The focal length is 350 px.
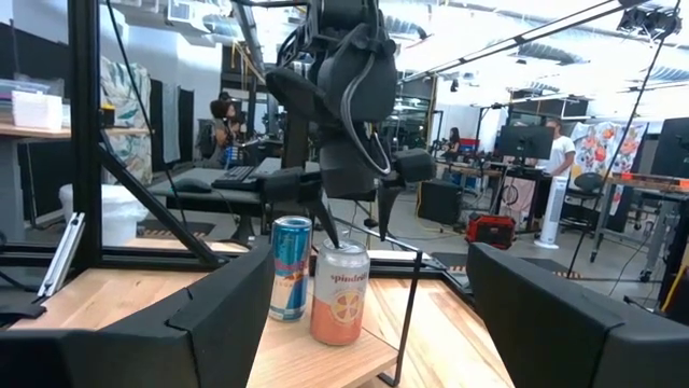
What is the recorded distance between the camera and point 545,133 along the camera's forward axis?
424.2cm

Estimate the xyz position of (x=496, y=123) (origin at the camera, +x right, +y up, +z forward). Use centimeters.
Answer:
(237.1, 112.3, 530.5)

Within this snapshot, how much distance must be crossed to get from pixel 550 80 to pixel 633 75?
107.0cm

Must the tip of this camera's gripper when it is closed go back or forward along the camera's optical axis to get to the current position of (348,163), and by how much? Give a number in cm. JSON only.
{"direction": "forward", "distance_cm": 22.7}

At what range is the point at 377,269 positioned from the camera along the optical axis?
784 mm

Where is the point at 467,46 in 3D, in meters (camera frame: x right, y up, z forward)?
(1.810, 2.154, 4.975)

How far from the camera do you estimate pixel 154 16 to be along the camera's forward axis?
178.94 inches

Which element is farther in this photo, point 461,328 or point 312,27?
point 461,328

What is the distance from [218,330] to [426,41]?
5631mm

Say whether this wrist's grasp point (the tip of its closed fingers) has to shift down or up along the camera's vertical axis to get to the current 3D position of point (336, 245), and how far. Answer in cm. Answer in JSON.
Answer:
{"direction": "down", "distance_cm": 4.0}

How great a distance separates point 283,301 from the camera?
469 mm

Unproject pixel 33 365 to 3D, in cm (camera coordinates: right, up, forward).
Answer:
(-3.2, -1.7, 3.6)

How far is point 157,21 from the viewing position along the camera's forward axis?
4580 millimetres

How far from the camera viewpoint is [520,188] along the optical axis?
4.543 metres

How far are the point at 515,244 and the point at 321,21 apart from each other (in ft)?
14.928

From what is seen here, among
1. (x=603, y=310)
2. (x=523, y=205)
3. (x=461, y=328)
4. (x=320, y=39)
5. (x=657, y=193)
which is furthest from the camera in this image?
(x=523, y=205)

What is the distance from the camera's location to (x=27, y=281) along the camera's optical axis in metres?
0.573

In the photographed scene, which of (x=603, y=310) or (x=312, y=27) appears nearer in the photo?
(x=603, y=310)

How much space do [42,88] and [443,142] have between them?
4.733 metres

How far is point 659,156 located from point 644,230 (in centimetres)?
178.9

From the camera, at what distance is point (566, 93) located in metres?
5.219

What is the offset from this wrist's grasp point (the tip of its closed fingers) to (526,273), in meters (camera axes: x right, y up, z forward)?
(0.033, 0.001, -0.028)

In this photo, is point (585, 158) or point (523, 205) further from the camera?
point (585, 158)

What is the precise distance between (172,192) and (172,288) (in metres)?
0.578

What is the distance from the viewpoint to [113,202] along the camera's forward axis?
2.271 metres

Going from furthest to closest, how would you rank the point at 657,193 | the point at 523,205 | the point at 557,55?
the point at 557,55 → the point at 523,205 → the point at 657,193

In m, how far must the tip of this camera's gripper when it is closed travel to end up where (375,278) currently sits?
0.683
